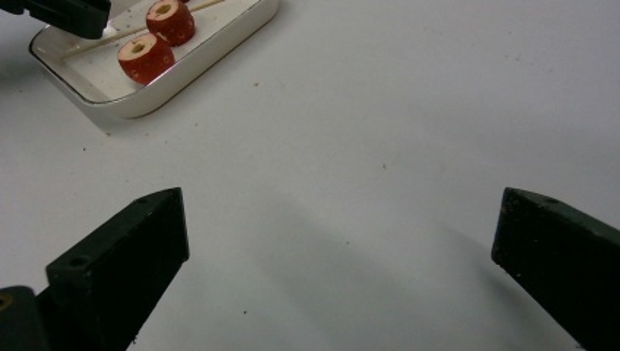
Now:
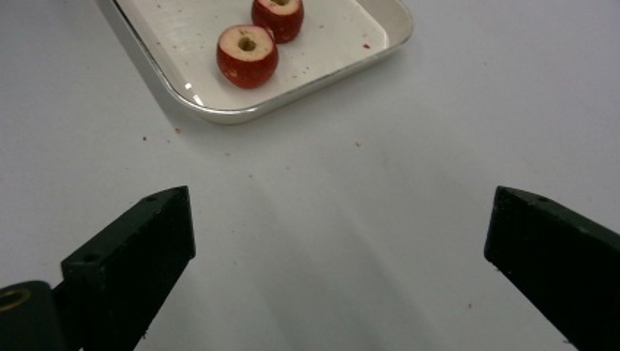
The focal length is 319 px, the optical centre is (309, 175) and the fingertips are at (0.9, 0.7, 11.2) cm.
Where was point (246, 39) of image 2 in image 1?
[137, 46]
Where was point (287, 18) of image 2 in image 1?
[171, 19]
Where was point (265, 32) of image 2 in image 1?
[151, 35]
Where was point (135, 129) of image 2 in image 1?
[74, 143]
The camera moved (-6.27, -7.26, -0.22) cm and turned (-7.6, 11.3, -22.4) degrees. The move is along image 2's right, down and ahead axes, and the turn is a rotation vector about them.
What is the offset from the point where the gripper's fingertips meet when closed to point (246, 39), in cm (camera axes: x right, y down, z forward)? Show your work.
In image 1: (137, 46)
Lens distortion: small
With the camera's turn undone = (137, 46) rotated by (7.6, -11.3, 22.4) degrees = (116, -110)
Parallax in y = -110 - 39 = -149 px
Pixels from centre = -110 - 175 = -285 px
Depth = (focal length · move down - pixels from centre · move ahead) / parallax = (319 · (-7.26) - (-285) · (-0.22)) / (-149) = (-2315.94 - 62.7) / (-149) = -2378.64 / (-149) = 16.0 cm
Right of the camera = (x - centre x) · depth / focal length = (246 - 309) · 16.0 / 319 = -3.2 cm
Down from the camera = (y - centre y) · depth / focal length = (39 - 175) · 16.0 / 319 = -6.8 cm
From the fingertips = (right, down, depth) - fingertips = (-3.2, -6.8, 16.0) - (0.9, 0.7, 11.2) = (-4.1, -7.5, 4.8) cm
Between the fingers? no
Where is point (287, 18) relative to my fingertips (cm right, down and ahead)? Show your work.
In image 1: (171, 19)
Lens distortion: small
With the camera's turn undone = (171, 19) rotated by (7.6, -11.3, 22.4) degrees = (169, -120)
Parallax in y = -120 - 18 = -138 px
Pixels from centre = -120 - 175 = -295 px
Depth = (focal length · move down - pixels from centre · move ahead) / parallax = (319 · (-7.26) - (-295) · (-0.22)) / (-138) = (-2315.94 - 64.9) / (-138) = -2380.84 / (-138) = 17.3 cm
Right of the camera = (x - centre x) · depth / focal length = (287 - 309) · 17.3 / 319 = -1.2 cm
Down from the camera = (y - centre y) · depth / focal length = (18 - 175) · 17.3 / 319 = -8.5 cm
From the fingertips = (right, down, depth) - fingertips = (-1.2, -8.5, 17.3) - (0.9, 0.7, 11.2) = (-2.1, -9.2, 6.1) cm
Between the fingers? no
